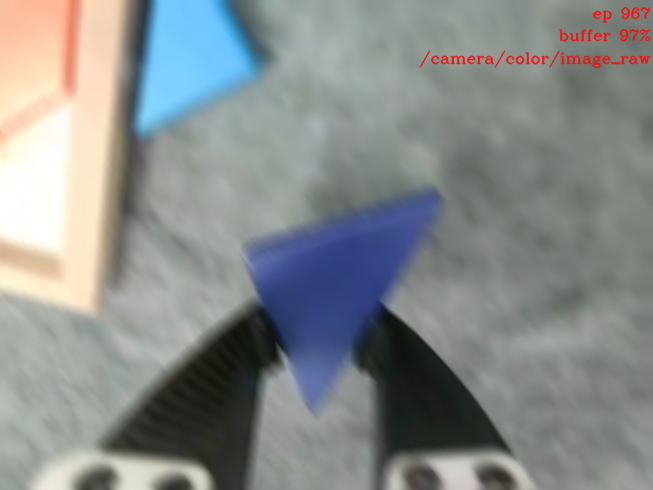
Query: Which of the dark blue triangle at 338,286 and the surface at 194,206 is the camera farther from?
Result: the surface at 194,206
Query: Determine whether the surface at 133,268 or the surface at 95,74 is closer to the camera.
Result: the surface at 95,74
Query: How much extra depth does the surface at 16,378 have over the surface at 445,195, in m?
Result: 0.034 metres
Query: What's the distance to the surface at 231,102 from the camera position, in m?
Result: 0.116 metres
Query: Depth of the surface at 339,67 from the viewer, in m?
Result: 0.112 metres
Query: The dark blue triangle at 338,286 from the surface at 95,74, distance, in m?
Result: 0.073 metres
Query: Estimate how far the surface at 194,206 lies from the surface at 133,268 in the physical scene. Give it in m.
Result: 0.029 metres
